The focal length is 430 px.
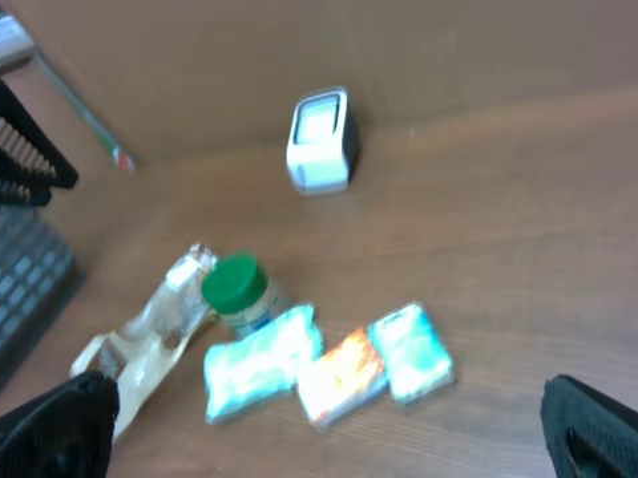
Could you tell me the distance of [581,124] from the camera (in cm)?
50.2

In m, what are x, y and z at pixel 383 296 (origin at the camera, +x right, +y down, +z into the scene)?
(0.068, 0.060, 0.448)

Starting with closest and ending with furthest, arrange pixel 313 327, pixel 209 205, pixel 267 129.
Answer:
pixel 313 327, pixel 209 205, pixel 267 129

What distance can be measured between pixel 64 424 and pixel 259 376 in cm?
34.9

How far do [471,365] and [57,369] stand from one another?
0.547 meters

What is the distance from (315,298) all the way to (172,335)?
6.97 inches

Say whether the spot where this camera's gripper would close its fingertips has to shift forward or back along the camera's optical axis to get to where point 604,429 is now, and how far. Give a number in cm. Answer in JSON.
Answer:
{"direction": "back", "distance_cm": 2.3}

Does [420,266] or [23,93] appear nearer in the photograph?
[420,266]

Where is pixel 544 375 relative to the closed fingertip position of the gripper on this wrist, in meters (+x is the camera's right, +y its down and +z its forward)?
(0.171, 0.071, 0.231)

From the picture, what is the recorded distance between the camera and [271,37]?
669 mm

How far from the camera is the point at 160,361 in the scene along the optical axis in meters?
0.500

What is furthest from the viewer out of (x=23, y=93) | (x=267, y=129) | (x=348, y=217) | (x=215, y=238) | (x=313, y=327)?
(x=23, y=93)

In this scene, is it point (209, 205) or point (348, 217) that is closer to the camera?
point (348, 217)

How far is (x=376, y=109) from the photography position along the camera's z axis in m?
0.691

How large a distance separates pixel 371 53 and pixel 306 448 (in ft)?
1.716

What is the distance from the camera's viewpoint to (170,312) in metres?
0.537

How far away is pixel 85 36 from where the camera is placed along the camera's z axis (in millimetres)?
829

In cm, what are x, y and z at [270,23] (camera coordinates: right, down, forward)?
(-7.2, -32.6, 65.0)

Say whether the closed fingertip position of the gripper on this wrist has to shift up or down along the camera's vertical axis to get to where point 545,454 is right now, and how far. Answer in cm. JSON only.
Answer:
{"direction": "down", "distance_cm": 11.5}

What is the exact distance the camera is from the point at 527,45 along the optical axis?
1.737 feet

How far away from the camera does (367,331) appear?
0.396 m

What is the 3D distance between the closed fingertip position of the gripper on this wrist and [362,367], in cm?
28.6

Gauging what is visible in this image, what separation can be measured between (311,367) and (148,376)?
0.212 m

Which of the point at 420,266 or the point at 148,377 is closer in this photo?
the point at 420,266

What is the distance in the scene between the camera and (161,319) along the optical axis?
53.7 cm

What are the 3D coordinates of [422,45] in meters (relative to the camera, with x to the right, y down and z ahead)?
(0.142, -0.266, 0.584)

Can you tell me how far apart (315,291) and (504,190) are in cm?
24.4
